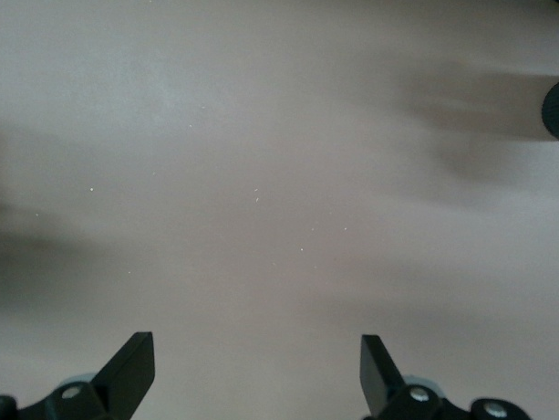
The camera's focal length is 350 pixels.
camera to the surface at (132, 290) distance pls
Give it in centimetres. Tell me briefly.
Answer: Estimated at 59.1 cm.
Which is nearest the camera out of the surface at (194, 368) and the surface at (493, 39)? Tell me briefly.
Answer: Looks like the surface at (493, 39).
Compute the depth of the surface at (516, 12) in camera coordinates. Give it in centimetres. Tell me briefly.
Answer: Roughly 51.5 cm from the viewpoint.
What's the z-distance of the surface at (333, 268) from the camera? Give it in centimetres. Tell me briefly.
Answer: 57.5 cm, roughly.
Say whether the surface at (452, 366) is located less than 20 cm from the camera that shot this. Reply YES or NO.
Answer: NO.
